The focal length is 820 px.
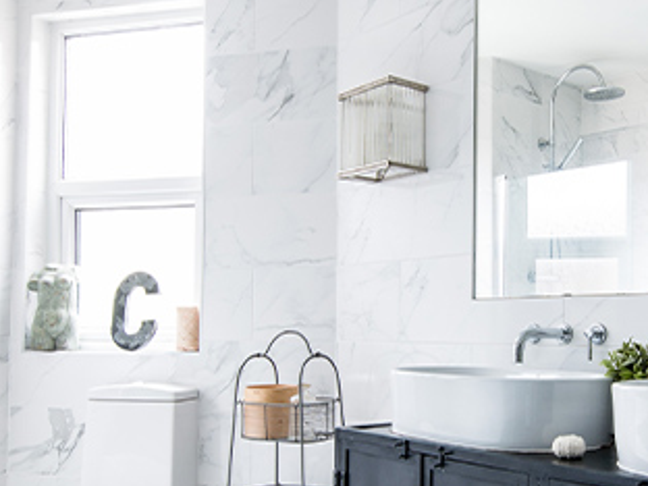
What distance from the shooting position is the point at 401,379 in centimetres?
185

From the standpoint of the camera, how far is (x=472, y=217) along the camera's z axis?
91.6 inches

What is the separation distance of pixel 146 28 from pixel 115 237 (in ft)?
2.76

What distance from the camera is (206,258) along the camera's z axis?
123 inches

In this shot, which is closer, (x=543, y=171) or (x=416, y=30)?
(x=543, y=171)

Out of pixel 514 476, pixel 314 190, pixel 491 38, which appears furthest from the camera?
pixel 314 190

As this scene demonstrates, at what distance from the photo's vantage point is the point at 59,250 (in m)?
3.52

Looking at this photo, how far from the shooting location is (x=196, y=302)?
10.7ft

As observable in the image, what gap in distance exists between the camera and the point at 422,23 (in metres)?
2.56

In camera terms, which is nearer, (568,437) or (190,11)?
(568,437)

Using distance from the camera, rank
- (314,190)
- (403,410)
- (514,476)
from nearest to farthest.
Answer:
(514,476)
(403,410)
(314,190)

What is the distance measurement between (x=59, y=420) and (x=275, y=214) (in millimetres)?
1151

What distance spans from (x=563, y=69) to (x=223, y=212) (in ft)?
4.73

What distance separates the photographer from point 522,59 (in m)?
2.22

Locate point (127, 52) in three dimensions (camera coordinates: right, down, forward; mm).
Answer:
(-752, -744, 3529)

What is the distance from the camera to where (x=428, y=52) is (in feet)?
8.27

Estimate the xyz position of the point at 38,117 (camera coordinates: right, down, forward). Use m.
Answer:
(-1.10, -0.48, 3.52)

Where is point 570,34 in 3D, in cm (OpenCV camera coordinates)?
(64, -53, 210)

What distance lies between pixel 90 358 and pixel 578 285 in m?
1.96

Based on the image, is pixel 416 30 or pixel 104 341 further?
pixel 104 341

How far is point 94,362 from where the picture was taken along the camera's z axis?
10.5 ft

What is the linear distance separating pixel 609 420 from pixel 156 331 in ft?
6.77

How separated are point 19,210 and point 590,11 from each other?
2.36m
